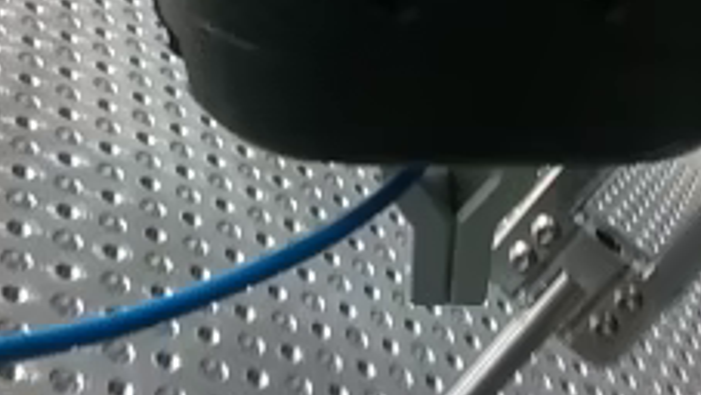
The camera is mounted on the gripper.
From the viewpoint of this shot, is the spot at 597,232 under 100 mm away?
No
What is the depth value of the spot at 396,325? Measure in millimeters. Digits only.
337
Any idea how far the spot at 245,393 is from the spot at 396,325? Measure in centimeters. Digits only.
8.3
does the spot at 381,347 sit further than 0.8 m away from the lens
No
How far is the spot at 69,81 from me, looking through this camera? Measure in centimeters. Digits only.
35.5
